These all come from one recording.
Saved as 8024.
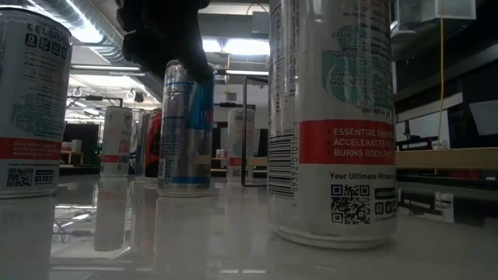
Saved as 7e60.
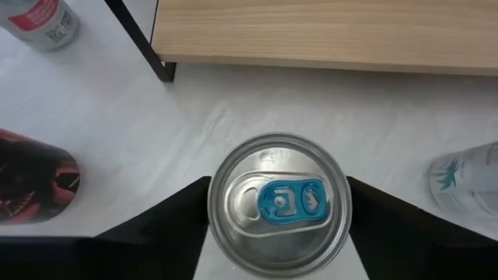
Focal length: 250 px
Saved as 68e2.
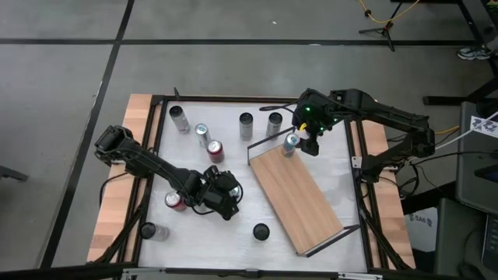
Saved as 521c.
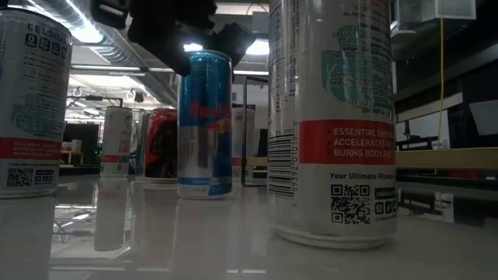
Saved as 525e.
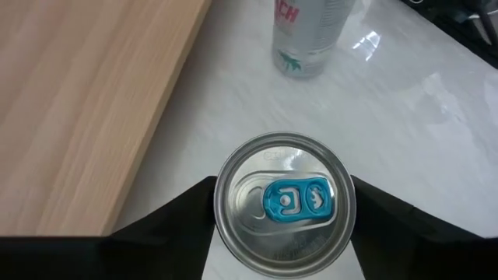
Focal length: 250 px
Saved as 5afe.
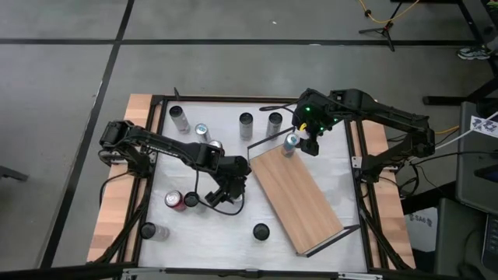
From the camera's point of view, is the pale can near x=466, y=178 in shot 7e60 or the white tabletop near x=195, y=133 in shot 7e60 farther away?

the white tabletop

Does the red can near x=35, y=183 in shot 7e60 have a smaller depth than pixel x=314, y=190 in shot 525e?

no

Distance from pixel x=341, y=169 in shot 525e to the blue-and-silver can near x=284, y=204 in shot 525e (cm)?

2.4cm

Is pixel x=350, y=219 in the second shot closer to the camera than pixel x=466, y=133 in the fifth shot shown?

yes

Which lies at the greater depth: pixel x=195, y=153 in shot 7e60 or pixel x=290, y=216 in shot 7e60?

pixel x=195, y=153 in shot 7e60

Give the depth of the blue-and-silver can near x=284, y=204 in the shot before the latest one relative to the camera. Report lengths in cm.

8.7cm

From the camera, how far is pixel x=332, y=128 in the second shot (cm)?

24.2cm

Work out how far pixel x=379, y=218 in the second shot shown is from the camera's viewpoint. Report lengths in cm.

7.7cm

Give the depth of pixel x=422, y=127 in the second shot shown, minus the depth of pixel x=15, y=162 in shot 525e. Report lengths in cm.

5.1cm

